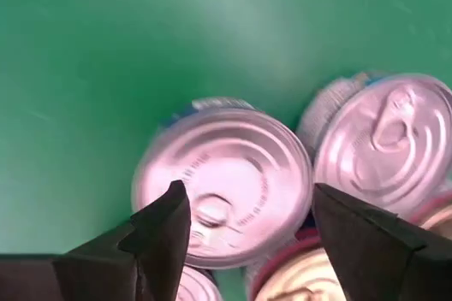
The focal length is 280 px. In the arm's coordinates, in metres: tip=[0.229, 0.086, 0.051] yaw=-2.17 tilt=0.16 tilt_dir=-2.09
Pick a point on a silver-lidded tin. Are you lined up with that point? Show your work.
Silver-lidded tin: at (226, 178)
Going straight down, the gripper lands at: (243, 169)
Offset right in the picture ≈ -0.008 m
Offset up in the picture ≈ -0.004 m
Picture right, in the arm's axes = (cos(yaw), sin(yaw)) = (cos(-2.17), sin(-2.17)) = (-0.564, -0.826)
Picture up, in the arm's axes = (-sin(yaw), cos(yaw)) = (0.826, -0.564)
Move = offset right * picture right + offset up * picture up = -0.008 * (-0.564, -0.826) + (-0.004) * (0.826, -0.564) = (0.001, 0.009) m
Goal = tip + move = (0.229, 0.086) + (0.001, 0.009) = (0.230, 0.095) m
Distance to move = sqrt(0.001^2 + 0.009^2) = 0.009 m
Lined up (within 0.02 m)? 0.009 < 0.02, so yes
